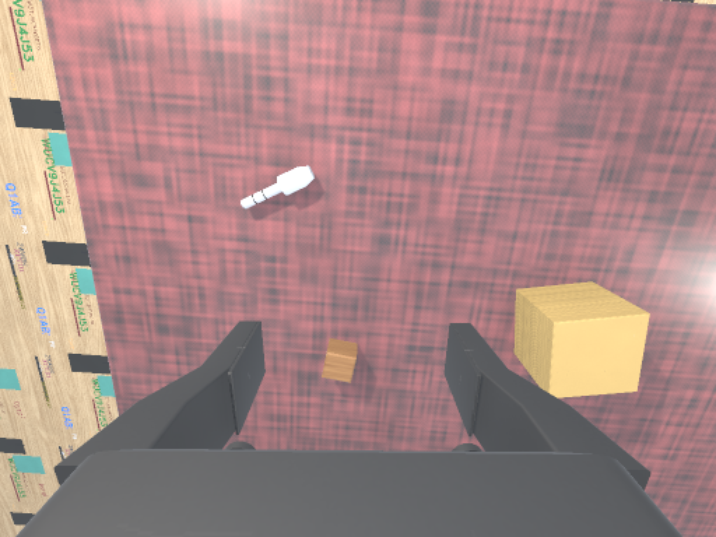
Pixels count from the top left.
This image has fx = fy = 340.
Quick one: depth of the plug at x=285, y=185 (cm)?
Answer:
21.5
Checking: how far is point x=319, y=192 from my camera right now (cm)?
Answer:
22.9
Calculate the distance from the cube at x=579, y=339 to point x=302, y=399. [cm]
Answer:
20.6
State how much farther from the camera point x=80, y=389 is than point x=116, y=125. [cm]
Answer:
96.5
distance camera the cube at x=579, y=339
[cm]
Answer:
20.0
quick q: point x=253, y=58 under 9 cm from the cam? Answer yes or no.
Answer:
No
